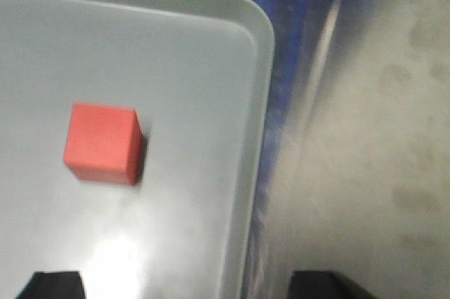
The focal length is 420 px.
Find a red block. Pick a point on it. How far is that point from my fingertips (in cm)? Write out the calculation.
Where the fingertips would meet: pixel (181, 292), depth ≈ 12.0 cm
Red block: pixel (104, 133), depth ≈ 22.1 cm
Ahead = object depth − fingertip depth = 22.1 − 12.0 = 10.1 cm
Right of the fingertips ≈ -4.0 cm
Down from the fingertips ≈ -6.0 cm
Straight-line distance = √(ahead² + right² + down²) = √(10.1² + (-4.0)² + (-6.0)²) = 12.4 cm
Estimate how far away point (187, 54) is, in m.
0.27
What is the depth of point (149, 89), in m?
0.27
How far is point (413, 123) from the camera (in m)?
0.26
